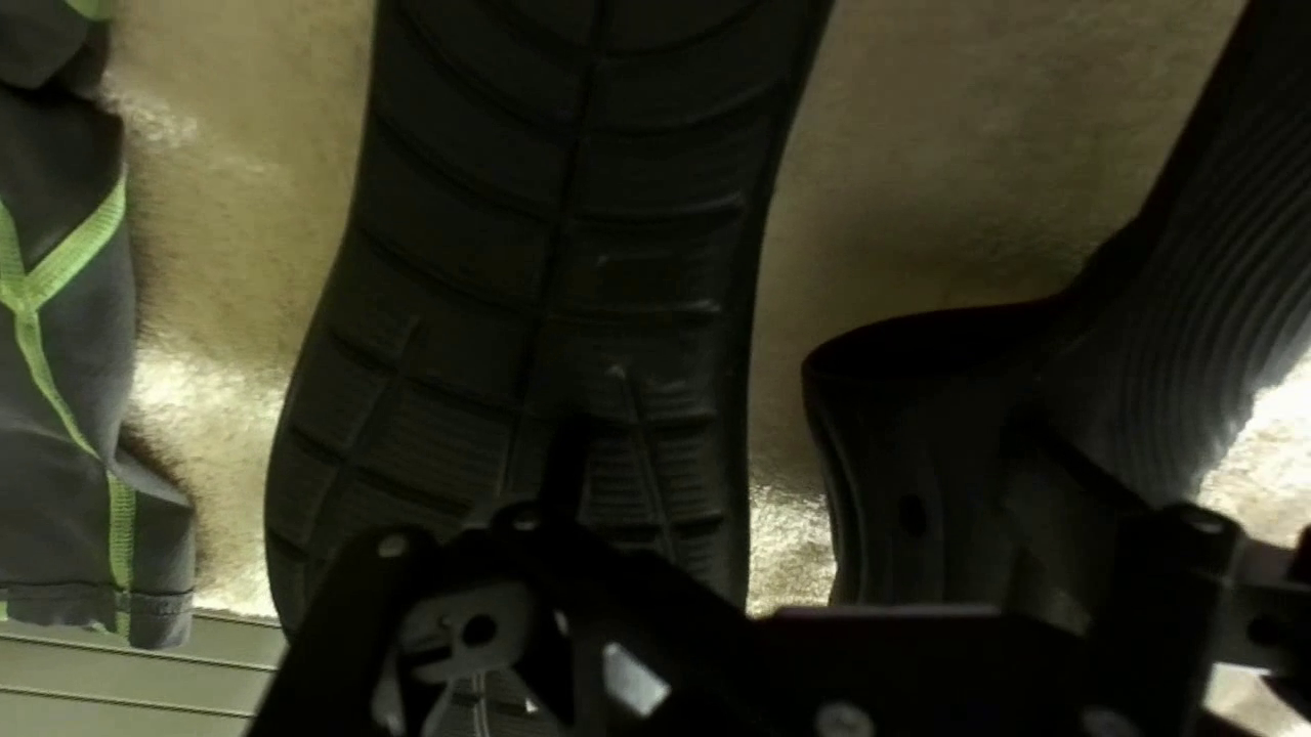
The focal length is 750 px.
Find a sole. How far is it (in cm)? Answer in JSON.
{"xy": [539, 300], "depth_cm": 14.8}
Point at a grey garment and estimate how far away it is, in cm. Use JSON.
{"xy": [61, 136], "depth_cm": 17.7}
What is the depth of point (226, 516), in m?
0.253
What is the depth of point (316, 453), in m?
0.166
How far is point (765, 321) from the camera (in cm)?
22.3
